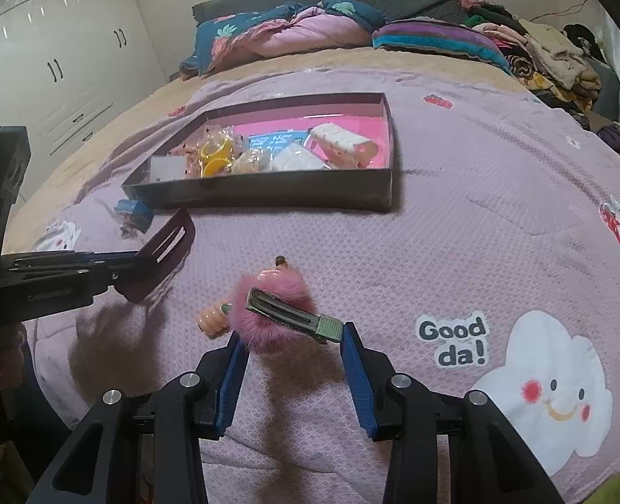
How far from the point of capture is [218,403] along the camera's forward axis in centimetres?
6.5

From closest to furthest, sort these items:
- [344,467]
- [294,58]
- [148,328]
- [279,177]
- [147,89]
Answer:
[344,467] → [148,328] → [279,177] → [294,58] → [147,89]

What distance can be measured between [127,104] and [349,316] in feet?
9.30

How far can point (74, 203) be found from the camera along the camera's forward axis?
383mm

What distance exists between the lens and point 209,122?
0.41m

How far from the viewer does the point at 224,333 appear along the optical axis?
0.17m

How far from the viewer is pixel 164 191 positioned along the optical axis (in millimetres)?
249

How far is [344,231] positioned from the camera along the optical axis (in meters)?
0.20

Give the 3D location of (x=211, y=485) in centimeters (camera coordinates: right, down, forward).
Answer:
(-6.4, 15.7, 12.0)

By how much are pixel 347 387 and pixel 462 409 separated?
79 mm

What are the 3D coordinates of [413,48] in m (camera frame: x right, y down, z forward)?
(0.453, -0.868, 0.833)

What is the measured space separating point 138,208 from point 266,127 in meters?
0.23

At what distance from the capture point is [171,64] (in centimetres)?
204.2

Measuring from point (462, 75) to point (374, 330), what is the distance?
0.82 metres

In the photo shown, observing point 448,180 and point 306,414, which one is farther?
point 448,180

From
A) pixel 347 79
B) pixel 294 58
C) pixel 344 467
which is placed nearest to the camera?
pixel 344 467

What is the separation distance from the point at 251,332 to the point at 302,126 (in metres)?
0.33

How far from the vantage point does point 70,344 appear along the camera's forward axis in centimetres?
17.0

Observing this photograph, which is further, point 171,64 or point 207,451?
point 171,64

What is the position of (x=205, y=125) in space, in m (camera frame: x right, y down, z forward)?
(-0.179, -0.225, 0.407)

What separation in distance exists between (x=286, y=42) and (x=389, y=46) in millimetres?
486

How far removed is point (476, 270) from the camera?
0.536 feet

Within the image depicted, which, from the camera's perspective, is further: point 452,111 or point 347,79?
point 347,79
